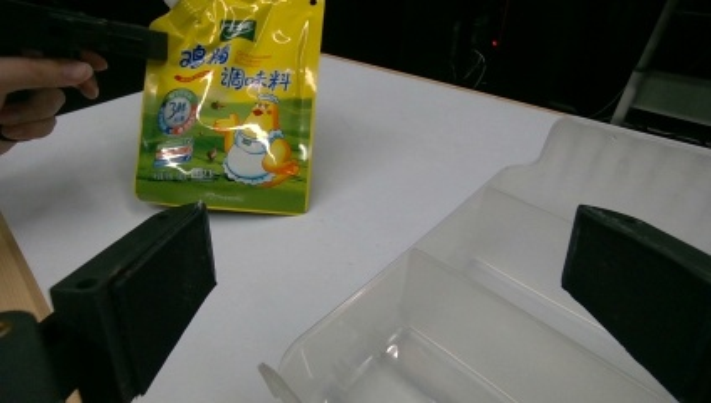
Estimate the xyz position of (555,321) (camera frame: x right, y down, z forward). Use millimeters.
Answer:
(120, 71, 215)

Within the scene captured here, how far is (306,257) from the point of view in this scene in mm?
265

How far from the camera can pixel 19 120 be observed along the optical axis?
0.923ft

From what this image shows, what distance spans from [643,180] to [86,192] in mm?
447

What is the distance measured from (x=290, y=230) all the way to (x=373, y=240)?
6.6 cm

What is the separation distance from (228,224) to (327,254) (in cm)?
9.2

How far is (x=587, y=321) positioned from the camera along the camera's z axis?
213 millimetres

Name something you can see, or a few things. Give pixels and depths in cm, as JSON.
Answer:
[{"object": "container", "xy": [503, 277], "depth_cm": 24.3}, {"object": "pouch", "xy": [233, 108], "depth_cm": 30.7}]

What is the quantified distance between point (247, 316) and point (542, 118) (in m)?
0.39

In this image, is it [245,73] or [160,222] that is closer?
[160,222]

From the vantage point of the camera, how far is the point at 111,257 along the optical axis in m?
0.06

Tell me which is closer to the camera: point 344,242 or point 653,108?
point 344,242

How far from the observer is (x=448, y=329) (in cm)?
18.7

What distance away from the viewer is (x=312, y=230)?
0.945 feet

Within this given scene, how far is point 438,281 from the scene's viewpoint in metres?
0.17

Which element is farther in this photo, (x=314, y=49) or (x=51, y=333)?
(x=314, y=49)

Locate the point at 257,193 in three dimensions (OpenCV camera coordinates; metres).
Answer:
(-0.080, -0.007, 0.303)

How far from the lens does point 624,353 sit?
0.650 ft
